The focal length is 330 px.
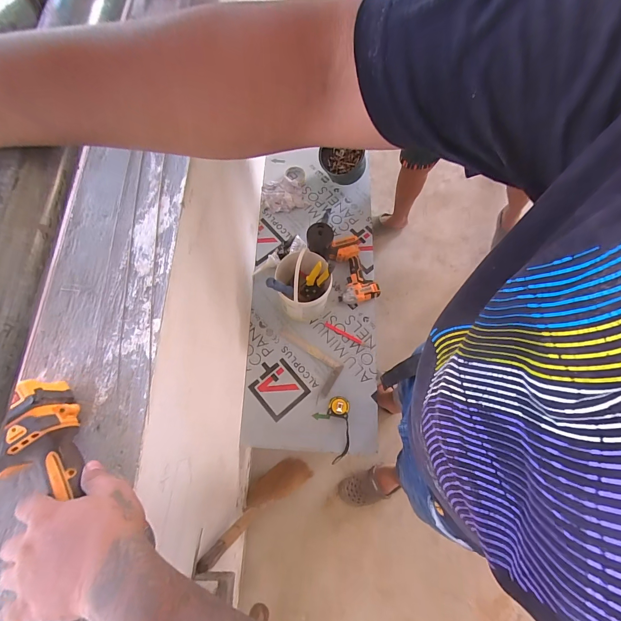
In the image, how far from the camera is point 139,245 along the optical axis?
1.634 ft

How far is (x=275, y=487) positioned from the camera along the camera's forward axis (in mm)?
1233

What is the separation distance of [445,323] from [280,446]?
0.799 meters

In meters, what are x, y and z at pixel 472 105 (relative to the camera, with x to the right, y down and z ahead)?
(0.096, -0.122, 0.195)

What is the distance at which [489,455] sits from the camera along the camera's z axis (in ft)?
0.914

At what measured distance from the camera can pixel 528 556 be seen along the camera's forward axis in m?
0.231

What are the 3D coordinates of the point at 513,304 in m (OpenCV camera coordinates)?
(0.153, -0.004, 0.247)

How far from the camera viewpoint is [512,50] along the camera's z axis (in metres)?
0.174

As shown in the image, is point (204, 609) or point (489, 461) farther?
point (489, 461)

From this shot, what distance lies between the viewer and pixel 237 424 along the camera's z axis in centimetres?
95.1

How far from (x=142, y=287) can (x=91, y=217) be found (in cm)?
14.9

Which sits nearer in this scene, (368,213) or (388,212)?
(368,213)

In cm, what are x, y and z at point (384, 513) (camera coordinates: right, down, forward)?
(27.8, 76.1, 123.0)

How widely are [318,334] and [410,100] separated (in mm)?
945

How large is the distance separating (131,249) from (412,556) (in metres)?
1.363

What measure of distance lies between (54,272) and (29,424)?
9.01 inches

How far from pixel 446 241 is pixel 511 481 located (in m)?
1.555

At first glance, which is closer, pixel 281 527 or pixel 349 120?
pixel 349 120

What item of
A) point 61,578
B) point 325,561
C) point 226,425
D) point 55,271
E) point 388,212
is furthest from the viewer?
point 388,212

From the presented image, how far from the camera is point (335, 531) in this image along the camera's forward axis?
1212 mm

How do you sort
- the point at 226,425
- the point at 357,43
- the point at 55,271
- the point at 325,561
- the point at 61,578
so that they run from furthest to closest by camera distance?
the point at 325,561 > the point at 226,425 > the point at 55,271 > the point at 61,578 > the point at 357,43

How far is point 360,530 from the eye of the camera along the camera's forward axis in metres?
1.217

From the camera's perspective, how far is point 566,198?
214mm
